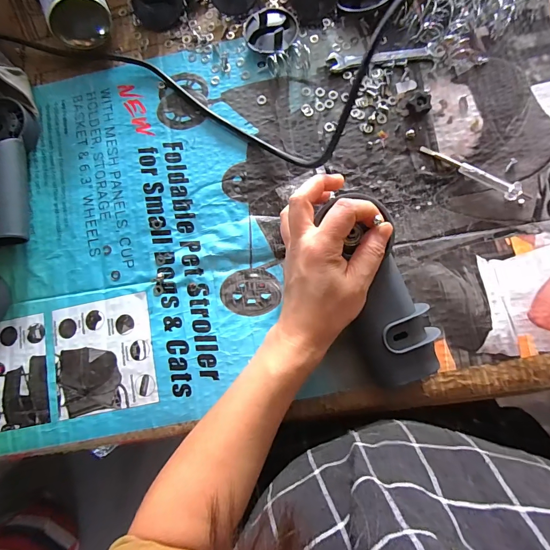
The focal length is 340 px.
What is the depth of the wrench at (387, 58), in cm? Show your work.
Edge pixels: (325, 64), (434, 56)
True size across the view ≈ 11.5 cm
Size in the image = √((434 − 325)² + (64 − 56)²) = 109 px
Distance from the camera = focal length × true size ÷ size in the image = 340 × 11.5 ÷ 109 = 35.9 cm
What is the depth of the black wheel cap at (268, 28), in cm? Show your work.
Edge pixels: (244, 31), (298, 31)
True size across the view ≈ 5.9 cm
Size in the image = 298 − 244 = 54 px
Distance from the camera = focal length × true size ÷ size in the image = 340 × 5.9 ÷ 54 = 37.1 cm
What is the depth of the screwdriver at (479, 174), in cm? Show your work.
Edge pixels: (420, 152), (524, 193)
True size across the view ≈ 10.9 cm
Size in the image = √((524 − 420)² + (193 − 152)²) = 112 px
Distance from the camera = focal length × true size ÷ size in the image = 340 × 10.9 ÷ 112 = 33.1 cm
